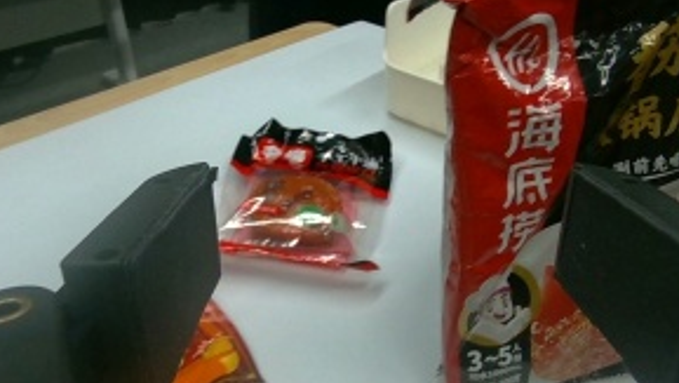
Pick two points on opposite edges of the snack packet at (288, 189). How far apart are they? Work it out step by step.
Actual size ≈ 11.6 cm
Opposite edges: (226, 181), (384, 203)
Size in pixels = sqrt((384 - 226)^2 + (203 - 181)^2) = 160 px
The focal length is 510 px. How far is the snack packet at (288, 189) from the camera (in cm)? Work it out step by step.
Depth = focal length * actual size / size in pixels = 510 * 11.6 / 160 = 37.0 cm
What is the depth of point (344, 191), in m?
0.35
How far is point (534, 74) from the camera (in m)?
0.16
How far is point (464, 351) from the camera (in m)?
0.20
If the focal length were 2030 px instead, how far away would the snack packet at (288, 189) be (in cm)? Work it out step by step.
Depth = focal length * actual size / size in pixels = 2030 * 11.6 / 160 = 147.2 cm
